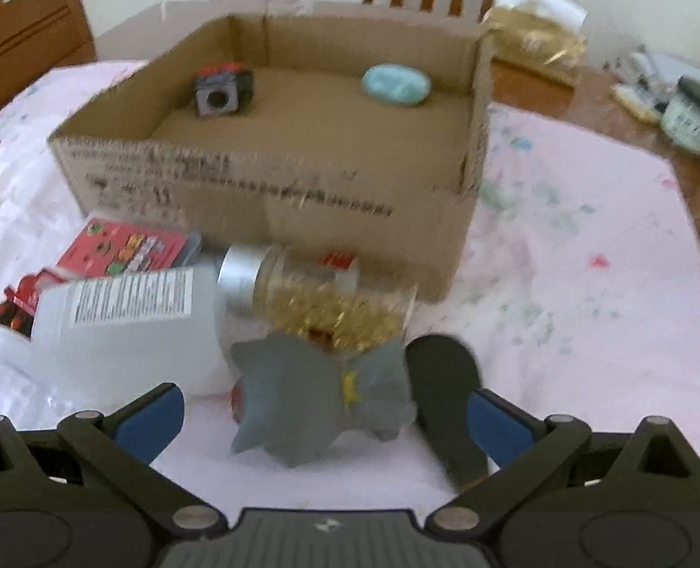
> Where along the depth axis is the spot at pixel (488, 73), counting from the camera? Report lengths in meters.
0.278 m
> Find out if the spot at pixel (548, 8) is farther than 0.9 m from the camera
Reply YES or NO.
NO
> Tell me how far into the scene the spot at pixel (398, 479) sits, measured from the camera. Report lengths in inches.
7.2 in
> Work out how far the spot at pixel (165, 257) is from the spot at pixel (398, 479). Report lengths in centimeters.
16.9 cm
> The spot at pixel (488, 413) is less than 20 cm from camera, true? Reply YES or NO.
YES
